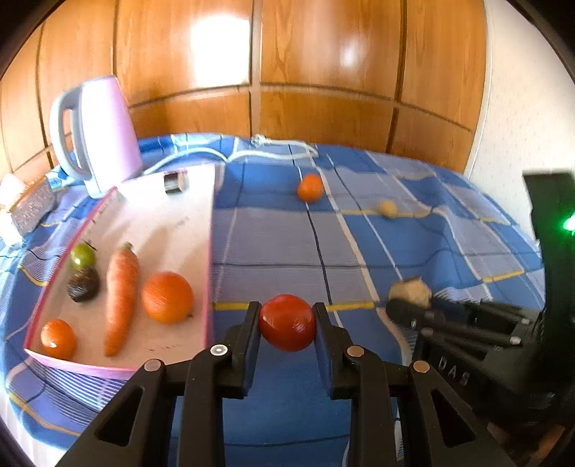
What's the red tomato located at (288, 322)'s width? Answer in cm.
2.7 cm
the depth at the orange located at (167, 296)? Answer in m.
0.129 m
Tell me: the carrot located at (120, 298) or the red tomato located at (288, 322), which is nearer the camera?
the red tomato
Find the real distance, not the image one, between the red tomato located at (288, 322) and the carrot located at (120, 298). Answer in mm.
134 mm
